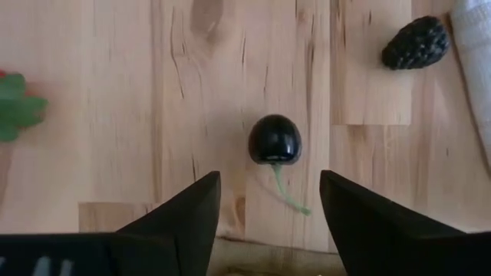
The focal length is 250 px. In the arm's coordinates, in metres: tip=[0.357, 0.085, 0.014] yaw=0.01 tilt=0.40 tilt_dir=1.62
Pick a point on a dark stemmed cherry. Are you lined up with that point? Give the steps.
Dark stemmed cherry: at (274, 139)
Spot straight below the gripper: (271, 175)
Error right in the image ≈ 0.000 m
Error up in the image ≈ 0.018 m
Image right, in the arm's axes = (cos(yaw), sin(yaw)) = (cos(0.01), sin(0.01)) = (1.000, 0.010)
Image up, in the arm's axes = (-sin(yaw), cos(yaw)) = (-0.010, 1.000)
Move = error right * image right + error up * image up = 0.000 * (1.000, 0.010) + 0.018 * (-0.010, 1.000) = (0.000, 0.018) m
Target = tip + move = (0.357, 0.085) + (0.000, 0.018) = (0.357, 0.103) m
Length of the move = sqrt(0.000^2 + 0.018^2) = 0.018 m
Lined up (within 0.02 m)? 0.018 < 0.02, so yes
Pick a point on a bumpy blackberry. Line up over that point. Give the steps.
Bumpy blackberry: at (415, 43)
Spot straight below the gripper: (271, 175)
Error right in the image ≈ 0.066 m
Error up in the image ≈ 0.062 m
Image right, in the arm's axes = (cos(yaw), sin(yaw)) = (cos(0.01), sin(0.01)) = (1.000, 0.010)
Image up, in the arm's axes = (-sin(yaw), cos(yaw)) = (-0.010, 1.000)
Move = error right * image right + error up * image up = 0.066 * (1.000, 0.010) + 0.062 * (-0.010, 1.000) = (0.065, 0.063) m
Target = tip + move = (0.357, 0.085) + (0.065, 0.063) = (0.422, 0.148) m
Length of the move = sqrt(0.065^2 + 0.063^2) = 0.091 m
Lined up to begin with (within 0.02 m)? 0.091 >= 0.02, so no
